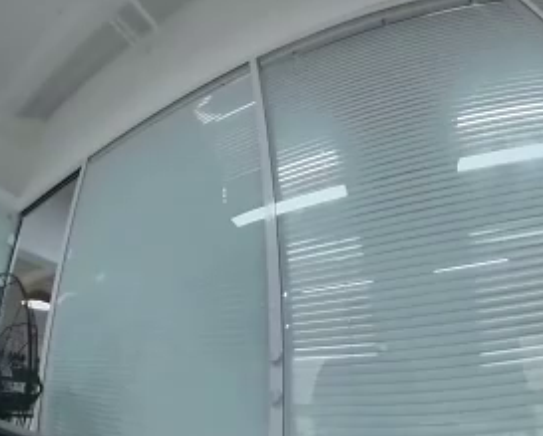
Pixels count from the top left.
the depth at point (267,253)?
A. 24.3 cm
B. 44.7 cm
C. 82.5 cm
C
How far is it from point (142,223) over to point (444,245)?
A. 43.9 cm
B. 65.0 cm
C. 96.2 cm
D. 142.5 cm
C
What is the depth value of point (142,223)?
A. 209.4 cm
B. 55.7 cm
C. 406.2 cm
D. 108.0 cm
D
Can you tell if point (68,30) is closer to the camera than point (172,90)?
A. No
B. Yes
A
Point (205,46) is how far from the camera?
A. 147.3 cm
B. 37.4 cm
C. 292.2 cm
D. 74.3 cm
A
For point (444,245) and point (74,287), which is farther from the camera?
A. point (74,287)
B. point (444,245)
A
